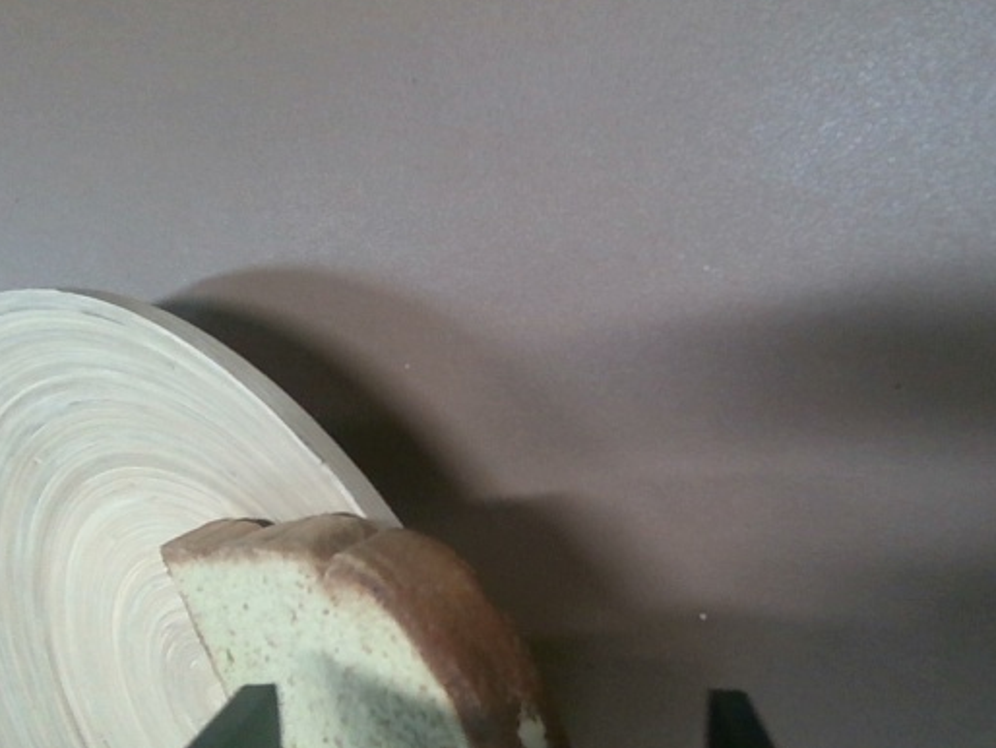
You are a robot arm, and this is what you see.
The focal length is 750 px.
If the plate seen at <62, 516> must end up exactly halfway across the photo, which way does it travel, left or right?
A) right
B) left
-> A)
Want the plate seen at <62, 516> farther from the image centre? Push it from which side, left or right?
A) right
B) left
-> A)
